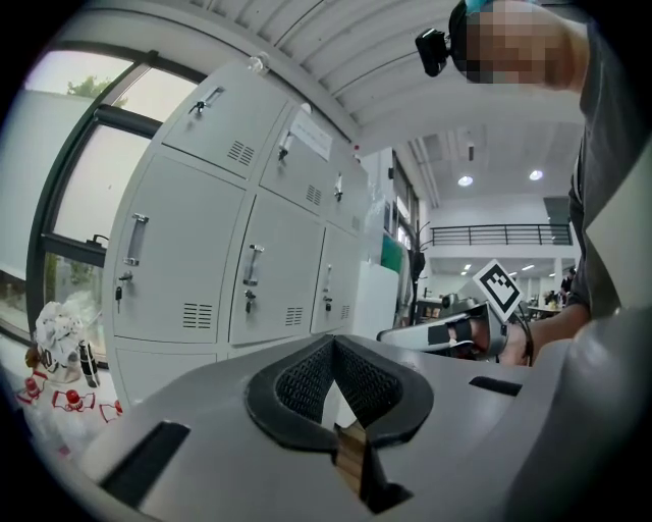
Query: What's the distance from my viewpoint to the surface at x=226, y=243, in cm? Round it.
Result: 35
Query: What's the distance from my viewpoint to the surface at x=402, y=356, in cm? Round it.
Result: 8
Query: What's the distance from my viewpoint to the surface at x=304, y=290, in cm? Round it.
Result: 53
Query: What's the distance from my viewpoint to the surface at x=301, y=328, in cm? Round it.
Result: 52
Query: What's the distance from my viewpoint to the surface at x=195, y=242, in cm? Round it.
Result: 29
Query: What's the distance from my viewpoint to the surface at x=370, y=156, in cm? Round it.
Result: 186
